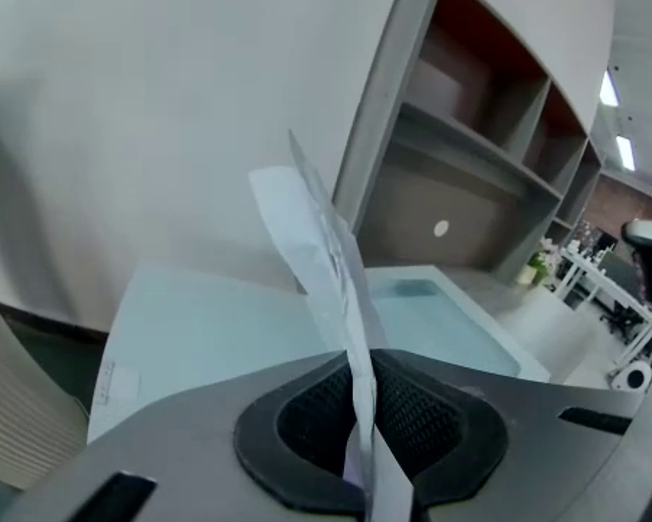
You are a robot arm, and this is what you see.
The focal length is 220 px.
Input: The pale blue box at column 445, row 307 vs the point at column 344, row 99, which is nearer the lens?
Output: The point at column 344, row 99
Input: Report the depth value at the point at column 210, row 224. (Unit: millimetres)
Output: Around 419 mm
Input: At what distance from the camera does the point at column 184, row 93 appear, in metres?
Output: Around 0.277 m
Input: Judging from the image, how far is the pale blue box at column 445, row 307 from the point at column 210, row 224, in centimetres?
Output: Around 49.4 cm
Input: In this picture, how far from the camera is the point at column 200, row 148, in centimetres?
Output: Around 33.5 cm
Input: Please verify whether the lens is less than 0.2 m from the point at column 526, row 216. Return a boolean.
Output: False
